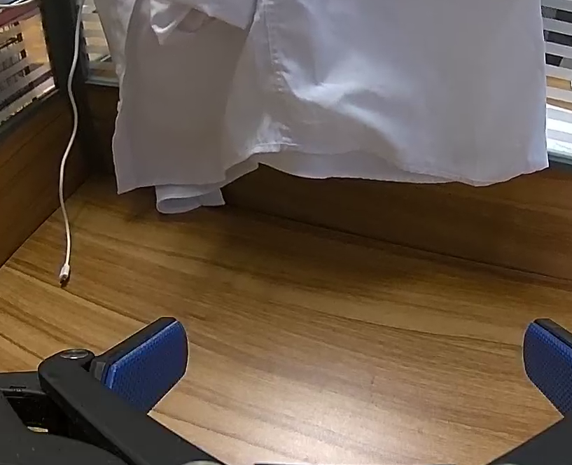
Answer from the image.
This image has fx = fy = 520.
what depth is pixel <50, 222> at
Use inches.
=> Its depth is about 23.3 inches.
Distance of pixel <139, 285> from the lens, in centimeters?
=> 51.0 centimeters or so.
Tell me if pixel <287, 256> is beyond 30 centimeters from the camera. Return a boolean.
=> True
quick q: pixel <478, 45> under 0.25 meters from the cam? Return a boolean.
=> False
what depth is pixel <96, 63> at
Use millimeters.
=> It's roughly 557 millimeters from the lens.
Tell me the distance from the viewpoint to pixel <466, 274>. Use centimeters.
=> Somewhere near 49.0 centimeters.
